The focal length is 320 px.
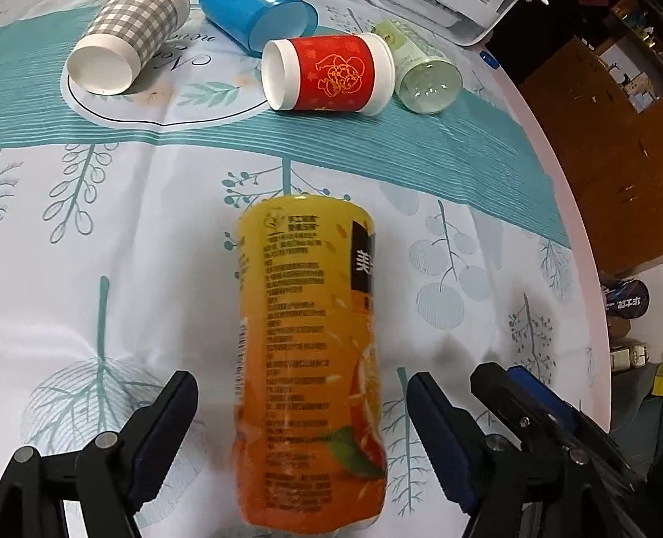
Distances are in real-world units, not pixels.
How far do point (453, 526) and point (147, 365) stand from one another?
8.75 inches

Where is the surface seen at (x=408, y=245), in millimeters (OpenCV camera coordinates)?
(52, -17, 213)

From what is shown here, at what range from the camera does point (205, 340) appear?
0.140m

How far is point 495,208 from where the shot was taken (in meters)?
0.284

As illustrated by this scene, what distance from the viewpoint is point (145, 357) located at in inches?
4.90

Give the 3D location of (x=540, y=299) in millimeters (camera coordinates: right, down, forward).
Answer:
(214, 26, 273)

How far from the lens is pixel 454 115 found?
0.319 meters

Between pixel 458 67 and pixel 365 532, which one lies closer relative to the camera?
pixel 365 532

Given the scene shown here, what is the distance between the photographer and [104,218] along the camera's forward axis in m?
0.135

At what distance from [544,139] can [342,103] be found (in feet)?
1.654

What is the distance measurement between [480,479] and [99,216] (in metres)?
0.194

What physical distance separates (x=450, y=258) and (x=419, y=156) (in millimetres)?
94

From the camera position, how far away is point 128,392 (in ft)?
0.376

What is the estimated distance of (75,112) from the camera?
14.4cm

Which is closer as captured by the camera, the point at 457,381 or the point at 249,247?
the point at 249,247

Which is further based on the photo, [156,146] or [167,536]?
[156,146]

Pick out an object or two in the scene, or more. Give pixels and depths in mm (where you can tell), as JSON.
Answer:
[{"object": "pale green glass", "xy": [422, 74]}, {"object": "grey-checked paper cup", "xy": [128, 40]}, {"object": "blue plastic tumbler", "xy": [256, 12]}, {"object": "white leaf-print tablecloth", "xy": [40, 263], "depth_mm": 113}]

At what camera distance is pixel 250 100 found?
20.3 centimetres
